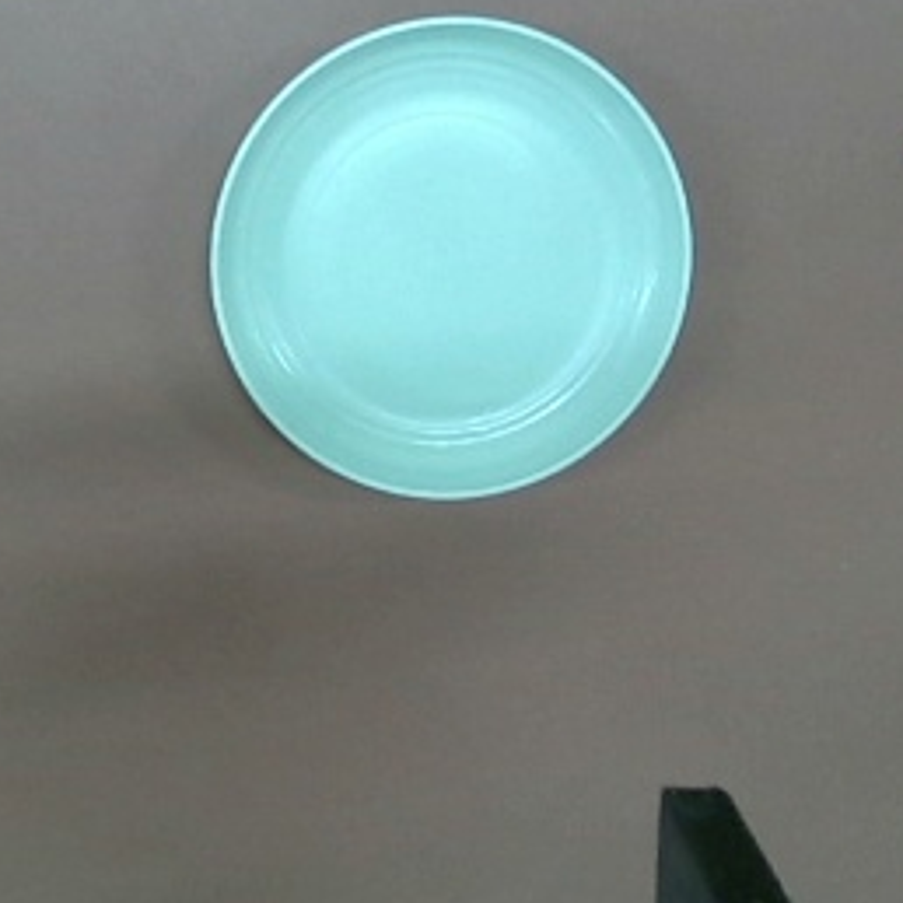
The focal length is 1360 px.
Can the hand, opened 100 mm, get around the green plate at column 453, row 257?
no
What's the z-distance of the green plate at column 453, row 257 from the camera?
approx. 57.3 cm
